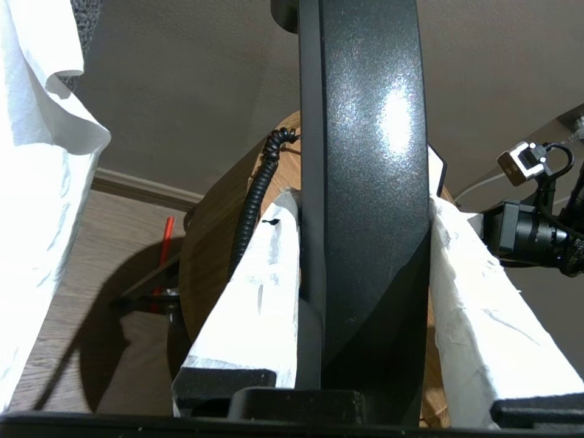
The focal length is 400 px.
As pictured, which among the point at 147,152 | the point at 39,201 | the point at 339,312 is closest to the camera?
the point at 339,312

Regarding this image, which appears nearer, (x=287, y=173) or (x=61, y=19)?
(x=61, y=19)

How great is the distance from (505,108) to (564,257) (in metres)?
0.369

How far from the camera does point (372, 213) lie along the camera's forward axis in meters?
0.094

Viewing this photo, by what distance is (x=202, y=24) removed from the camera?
1.638 feet

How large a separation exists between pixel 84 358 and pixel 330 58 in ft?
2.774

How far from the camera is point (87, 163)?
0.252 metres

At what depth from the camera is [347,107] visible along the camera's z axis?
9.6 cm

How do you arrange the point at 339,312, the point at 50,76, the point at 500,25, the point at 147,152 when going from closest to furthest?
the point at 339,312
the point at 50,76
the point at 500,25
the point at 147,152

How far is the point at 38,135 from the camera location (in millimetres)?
221

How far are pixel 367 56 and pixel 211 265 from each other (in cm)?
31.8

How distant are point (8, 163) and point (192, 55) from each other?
381 mm

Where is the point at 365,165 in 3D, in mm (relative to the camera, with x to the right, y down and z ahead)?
(18, -13, 95)

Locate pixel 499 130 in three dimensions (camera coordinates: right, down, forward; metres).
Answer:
(0.396, -0.169, 0.720)

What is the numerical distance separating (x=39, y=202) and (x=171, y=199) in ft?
2.318

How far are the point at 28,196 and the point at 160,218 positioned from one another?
720 millimetres

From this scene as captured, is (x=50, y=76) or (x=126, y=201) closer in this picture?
(x=50, y=76)

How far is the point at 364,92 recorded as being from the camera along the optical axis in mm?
97

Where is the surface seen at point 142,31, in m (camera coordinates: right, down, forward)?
(-0.183, -0.232, 0.507)

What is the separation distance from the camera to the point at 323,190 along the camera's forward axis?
3.73 inches

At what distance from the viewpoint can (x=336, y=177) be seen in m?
0.095

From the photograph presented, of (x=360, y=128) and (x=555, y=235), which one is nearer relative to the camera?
(x=360, y=128)

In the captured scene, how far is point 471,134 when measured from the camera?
0.725m
